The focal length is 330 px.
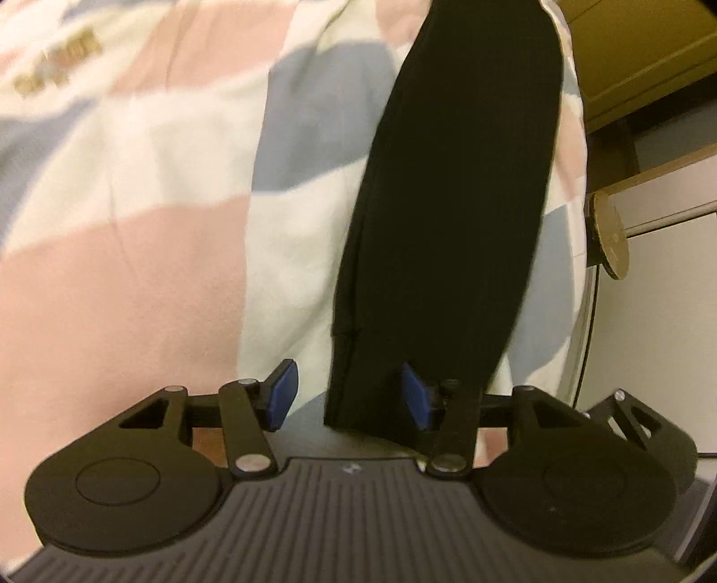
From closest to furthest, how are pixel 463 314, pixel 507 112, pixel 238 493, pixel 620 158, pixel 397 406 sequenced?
pixel 238 493, pixel 397 406, pixel 463 314, pixel 507 112, pixel 620 158

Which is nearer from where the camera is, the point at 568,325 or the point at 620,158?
the point at 568,325

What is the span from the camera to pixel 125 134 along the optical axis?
0.145 metres

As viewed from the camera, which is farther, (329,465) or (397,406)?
(397,406)

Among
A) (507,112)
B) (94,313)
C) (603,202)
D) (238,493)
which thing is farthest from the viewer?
(603,202)

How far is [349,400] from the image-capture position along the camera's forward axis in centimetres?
15.8

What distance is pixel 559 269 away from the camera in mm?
297

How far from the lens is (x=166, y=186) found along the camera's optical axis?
0.482ft

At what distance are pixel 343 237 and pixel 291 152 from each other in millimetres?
66

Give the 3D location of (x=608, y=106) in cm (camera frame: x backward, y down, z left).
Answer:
(-144.7, -116.3, -164.7)

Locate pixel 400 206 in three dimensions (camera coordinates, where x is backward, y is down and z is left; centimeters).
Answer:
(-20.7, -5.1, -3.0)

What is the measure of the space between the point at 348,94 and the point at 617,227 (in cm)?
102.4

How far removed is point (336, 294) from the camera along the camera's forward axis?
6.97 inches

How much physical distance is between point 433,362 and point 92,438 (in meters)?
0.179

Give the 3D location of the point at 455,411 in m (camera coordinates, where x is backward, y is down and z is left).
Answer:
(-0.082, 0.033, -0.027)

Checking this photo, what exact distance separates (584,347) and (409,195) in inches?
50.45

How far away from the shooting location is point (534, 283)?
276mm

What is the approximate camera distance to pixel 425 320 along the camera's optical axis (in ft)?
0.653

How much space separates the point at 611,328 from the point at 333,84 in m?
1.360

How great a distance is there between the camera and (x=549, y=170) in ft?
1.011

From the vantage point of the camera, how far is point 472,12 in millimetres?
320

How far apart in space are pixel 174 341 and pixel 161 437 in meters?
0.068
